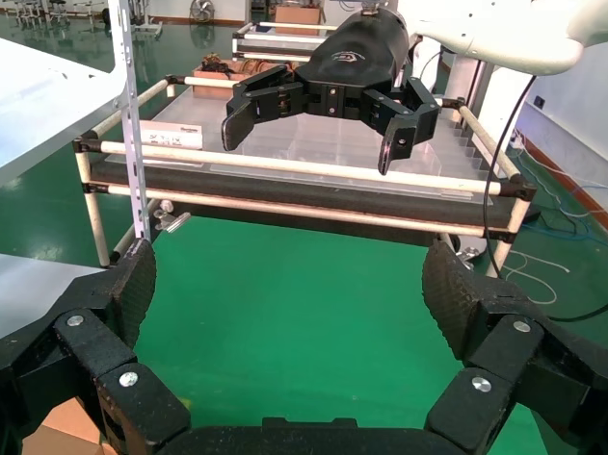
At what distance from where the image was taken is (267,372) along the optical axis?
56.5 centimetres

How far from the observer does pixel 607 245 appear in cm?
237.1

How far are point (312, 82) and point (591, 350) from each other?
27.3 cm

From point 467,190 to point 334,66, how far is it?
0.71 meters

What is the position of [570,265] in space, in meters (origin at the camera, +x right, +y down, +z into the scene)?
(1.314, 0.192, 2.176)

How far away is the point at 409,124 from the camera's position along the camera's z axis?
11.13 inches

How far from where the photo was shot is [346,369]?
0.58 metres

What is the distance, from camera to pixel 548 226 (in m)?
2.48

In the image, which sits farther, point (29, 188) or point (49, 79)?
point (29, 188)

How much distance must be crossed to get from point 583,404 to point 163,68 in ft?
12.99

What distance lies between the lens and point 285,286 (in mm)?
716

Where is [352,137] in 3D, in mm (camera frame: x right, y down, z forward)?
(139, -268, 1260)

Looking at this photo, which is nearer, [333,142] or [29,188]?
[333,142]

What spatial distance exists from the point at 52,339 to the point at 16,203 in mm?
2669

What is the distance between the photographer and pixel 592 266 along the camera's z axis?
7.166ft

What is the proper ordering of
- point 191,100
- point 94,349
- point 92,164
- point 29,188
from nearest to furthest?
point 94,349, point 92,164, point 191,100, point 29,188

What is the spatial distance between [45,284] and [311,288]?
54.9cm

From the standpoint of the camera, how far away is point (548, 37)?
0.52 metres

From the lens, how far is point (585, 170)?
2710 mm

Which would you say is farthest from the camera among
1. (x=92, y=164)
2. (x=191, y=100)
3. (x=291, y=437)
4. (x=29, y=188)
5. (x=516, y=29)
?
(x=29, y=188)

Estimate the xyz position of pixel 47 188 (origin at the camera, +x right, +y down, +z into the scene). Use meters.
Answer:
(-1.556, -0.240, 2.413)

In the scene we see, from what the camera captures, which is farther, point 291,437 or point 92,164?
point 92,164

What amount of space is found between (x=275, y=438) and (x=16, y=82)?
2.246 ft
